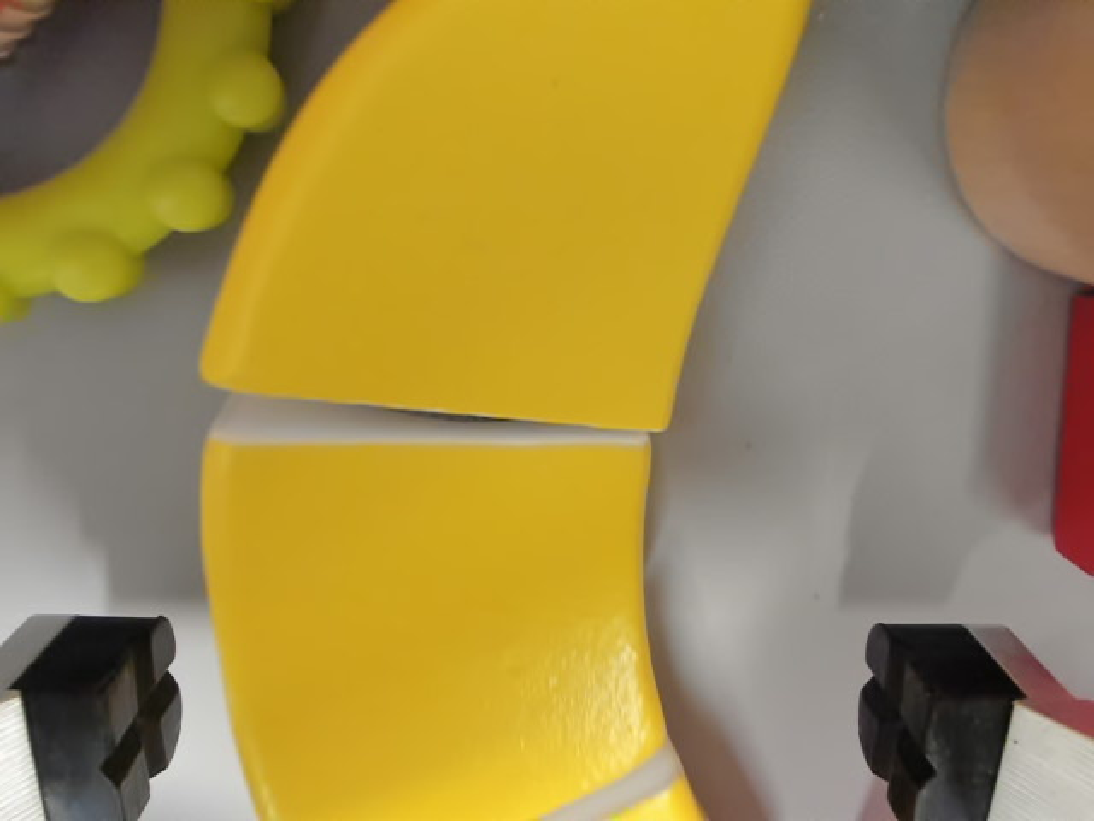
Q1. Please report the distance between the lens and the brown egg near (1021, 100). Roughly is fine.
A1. Looks like 0.08 meters.

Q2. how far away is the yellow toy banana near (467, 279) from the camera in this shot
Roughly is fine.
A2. That's 0.07 meters.

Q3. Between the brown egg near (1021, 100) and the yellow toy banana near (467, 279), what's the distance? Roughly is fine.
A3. Roughly 0.06 meters.

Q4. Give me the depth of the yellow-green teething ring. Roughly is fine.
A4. It's 0.09 meters away.

